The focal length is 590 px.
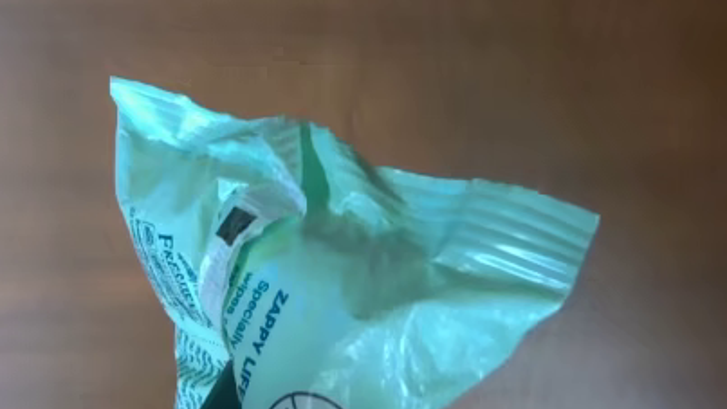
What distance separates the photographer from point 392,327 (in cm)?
7.3

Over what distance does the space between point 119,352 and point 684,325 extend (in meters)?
0.249

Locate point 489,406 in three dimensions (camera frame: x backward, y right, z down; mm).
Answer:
(-277, 56, 91)

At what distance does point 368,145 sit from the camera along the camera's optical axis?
0.747 ft

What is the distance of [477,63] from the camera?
0.226 m

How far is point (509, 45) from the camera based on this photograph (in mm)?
226

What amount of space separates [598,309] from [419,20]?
15.0 cm

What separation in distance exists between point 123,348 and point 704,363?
0.261m

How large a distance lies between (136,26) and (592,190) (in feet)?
0.628

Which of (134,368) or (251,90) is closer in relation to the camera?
(251,90)

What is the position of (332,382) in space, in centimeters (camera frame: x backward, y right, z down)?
(-6.8, -0.4, 2.0)

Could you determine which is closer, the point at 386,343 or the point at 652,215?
the point at 386,343

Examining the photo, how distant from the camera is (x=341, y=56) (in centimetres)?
21.5

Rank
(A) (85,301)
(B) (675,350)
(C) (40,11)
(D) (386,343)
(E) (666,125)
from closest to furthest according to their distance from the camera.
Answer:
1. (D) (386,343)
2. (C) (40,11)
3. (A) (85,301)
4. (E) (666,125)
5. (B) (675,350)

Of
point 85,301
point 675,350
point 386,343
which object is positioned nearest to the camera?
point 386,343

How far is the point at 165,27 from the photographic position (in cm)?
20.0

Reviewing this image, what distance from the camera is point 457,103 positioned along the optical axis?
229 mm

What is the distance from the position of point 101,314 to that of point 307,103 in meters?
0.118

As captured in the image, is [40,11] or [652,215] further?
[652,215]

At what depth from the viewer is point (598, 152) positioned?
247mm

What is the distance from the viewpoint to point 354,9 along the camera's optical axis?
211mm

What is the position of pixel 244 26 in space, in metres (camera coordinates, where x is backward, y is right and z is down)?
(-0.205, -0.043, -0.065)

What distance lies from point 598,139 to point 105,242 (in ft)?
0.657
